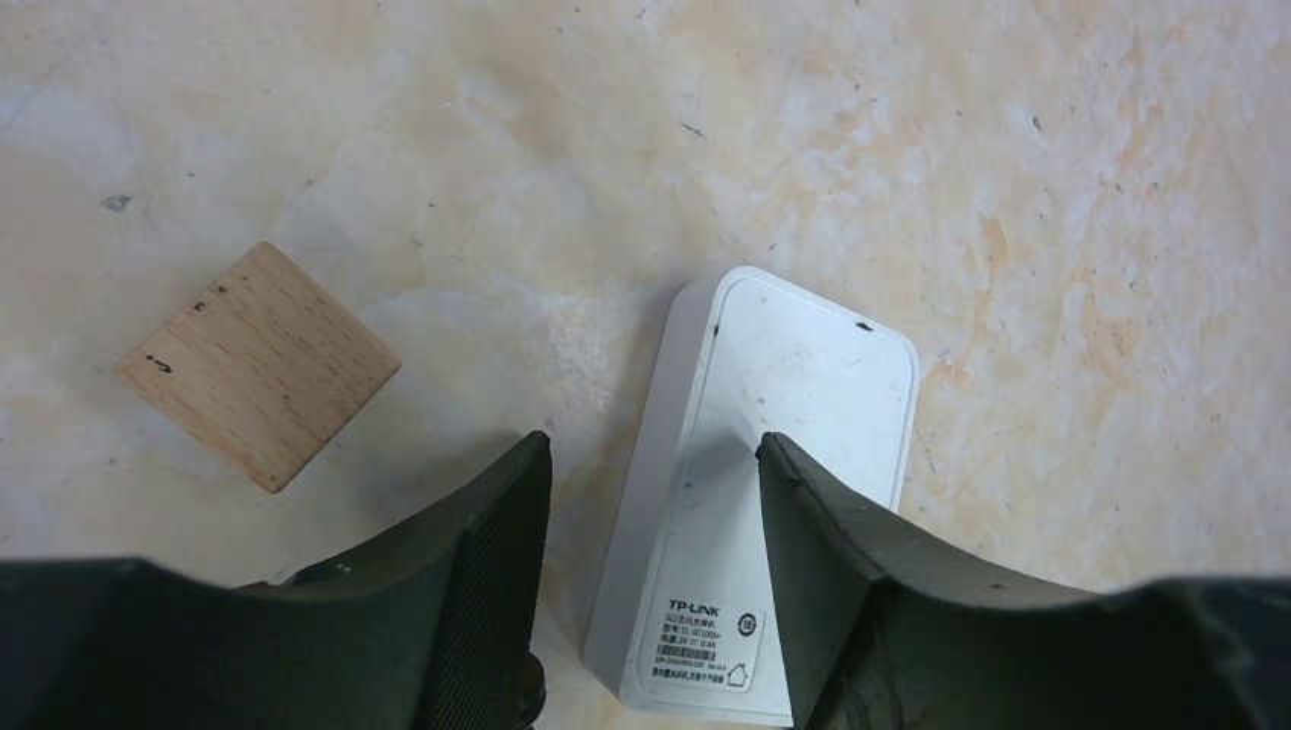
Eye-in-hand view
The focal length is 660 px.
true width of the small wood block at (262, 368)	2.9 cm.
